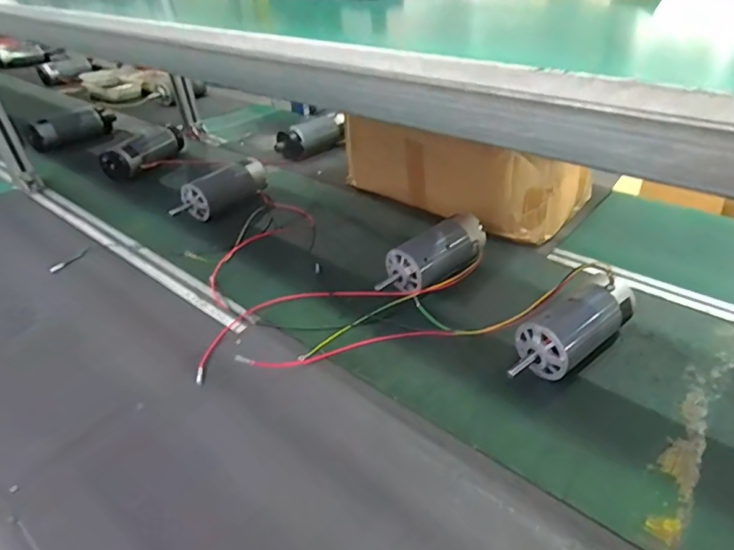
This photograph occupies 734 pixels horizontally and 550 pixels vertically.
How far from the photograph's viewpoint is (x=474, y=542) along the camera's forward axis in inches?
18.38

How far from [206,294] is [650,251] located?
81.1 cm

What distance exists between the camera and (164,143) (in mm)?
1389

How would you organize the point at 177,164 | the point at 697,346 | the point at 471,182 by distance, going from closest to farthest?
the point at 697,346 → the point at 471,182 → the point at 177,164

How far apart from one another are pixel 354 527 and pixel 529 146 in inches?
15.73

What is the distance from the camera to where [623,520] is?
18.26 inches

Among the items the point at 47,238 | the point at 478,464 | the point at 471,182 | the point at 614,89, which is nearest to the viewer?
the point at 614,89

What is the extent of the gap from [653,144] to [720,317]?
0.575 meters

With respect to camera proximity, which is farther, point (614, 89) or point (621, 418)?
point (621, 418)

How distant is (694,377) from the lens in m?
0.595

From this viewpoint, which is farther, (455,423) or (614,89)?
(455,423)

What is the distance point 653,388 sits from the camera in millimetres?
592

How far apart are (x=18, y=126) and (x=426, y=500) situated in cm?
157.7

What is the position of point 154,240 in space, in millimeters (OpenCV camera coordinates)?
(-438, -74, 1100)

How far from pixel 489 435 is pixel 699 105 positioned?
0.426m

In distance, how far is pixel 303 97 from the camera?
0.473 metres

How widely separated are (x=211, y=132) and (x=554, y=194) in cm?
117.7

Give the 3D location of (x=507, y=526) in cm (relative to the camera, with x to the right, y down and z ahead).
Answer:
(13.9, 24.5, 47.4)

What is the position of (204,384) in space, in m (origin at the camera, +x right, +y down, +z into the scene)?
(-0.206, 0.142, 0.678)

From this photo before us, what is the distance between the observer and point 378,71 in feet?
1.259

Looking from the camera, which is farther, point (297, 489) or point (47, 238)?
point (47, 238)

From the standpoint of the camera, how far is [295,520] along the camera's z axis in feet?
1.692

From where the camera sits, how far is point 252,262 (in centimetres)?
94.9
